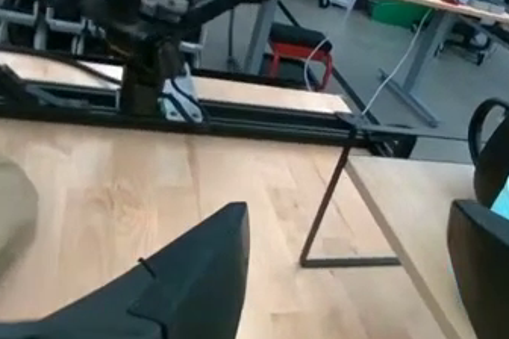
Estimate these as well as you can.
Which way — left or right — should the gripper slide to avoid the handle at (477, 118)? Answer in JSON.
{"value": "left"}
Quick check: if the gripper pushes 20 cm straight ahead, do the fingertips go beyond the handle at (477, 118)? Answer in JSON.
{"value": false}
